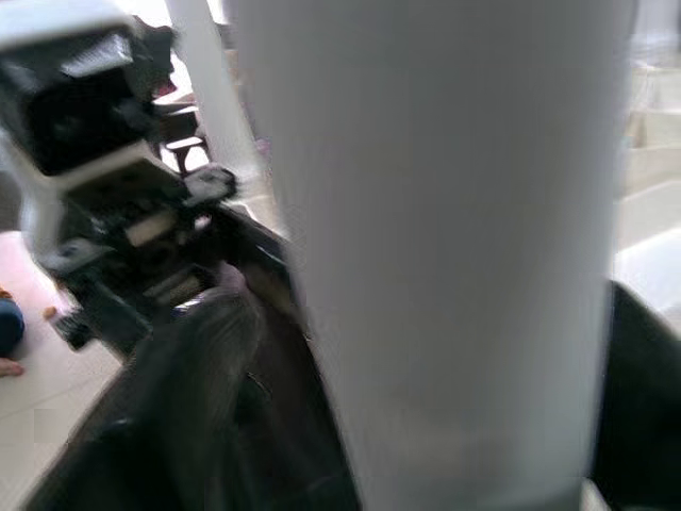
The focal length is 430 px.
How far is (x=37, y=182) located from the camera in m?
0.137

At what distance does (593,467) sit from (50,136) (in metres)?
0.151

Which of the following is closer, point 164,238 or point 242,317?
point 242,317

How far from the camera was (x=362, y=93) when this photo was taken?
0.061m

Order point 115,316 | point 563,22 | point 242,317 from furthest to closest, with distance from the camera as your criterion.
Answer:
point 115,316, point 242,317, point 563,22

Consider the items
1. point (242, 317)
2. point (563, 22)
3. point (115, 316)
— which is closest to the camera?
point (563, 22)

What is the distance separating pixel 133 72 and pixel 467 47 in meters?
0.107

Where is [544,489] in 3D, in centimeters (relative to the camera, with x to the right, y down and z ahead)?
(3.1, 3.6, 6.4)

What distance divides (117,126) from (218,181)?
3.8cm

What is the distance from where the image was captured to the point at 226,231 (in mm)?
171

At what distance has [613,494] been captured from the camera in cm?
6.2

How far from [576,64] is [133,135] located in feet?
0.425

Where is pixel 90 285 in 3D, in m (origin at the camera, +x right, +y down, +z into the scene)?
(-0.077, 0.011, 0.134)

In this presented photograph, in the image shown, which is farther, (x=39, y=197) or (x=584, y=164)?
(x=39, y=197)

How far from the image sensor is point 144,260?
146 millimetres

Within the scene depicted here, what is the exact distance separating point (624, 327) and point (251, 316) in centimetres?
7.1

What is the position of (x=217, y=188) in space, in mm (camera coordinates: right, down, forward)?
(-45, -23, 159)

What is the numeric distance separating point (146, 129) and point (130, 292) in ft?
0.175

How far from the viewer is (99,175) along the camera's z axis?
0.456 feet

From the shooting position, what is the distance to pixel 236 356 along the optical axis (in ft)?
0.278

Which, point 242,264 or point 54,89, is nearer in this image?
point 54,89

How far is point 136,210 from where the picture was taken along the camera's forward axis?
138 millimetres

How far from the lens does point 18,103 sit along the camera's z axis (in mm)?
113
